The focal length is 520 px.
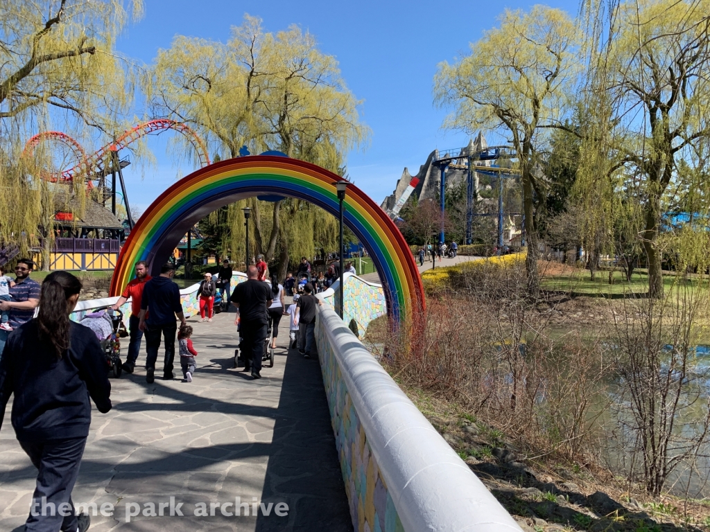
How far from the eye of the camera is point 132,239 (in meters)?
12.0

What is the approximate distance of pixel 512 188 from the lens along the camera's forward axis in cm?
3434

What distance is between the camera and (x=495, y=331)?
7895mm

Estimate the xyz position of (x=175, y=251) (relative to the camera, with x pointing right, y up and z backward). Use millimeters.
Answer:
(-15334, 1216, -44125)

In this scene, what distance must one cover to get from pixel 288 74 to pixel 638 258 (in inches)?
738

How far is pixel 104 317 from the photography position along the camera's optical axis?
6840mm

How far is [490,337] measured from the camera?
7.74m

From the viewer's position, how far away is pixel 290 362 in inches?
341

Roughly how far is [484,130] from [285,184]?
36.1 feet

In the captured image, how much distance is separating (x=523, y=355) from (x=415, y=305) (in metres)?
3.65

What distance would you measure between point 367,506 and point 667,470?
432 cm

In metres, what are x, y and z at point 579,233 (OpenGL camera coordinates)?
(2.67, 0.39, -6.15)

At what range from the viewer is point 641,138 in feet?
15.3

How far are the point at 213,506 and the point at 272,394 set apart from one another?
117 inches

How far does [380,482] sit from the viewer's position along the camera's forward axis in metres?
2.40

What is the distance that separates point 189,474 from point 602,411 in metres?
4.55

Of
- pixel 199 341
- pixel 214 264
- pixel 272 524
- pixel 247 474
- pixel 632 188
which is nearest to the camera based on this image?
pixel 272 524

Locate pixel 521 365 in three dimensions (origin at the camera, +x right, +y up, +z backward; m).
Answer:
(2.20, -1.31, -6.79)

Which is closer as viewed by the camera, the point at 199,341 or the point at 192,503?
the point at 192,503

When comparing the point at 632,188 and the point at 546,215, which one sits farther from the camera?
the point at 546,215

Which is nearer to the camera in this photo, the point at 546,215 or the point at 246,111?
the point at 246,111

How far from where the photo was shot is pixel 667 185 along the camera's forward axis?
5.88m

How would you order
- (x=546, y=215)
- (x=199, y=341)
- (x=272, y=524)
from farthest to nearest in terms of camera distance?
(x=546, y=215)
(x=199, y=341)
(x=272, y=524)
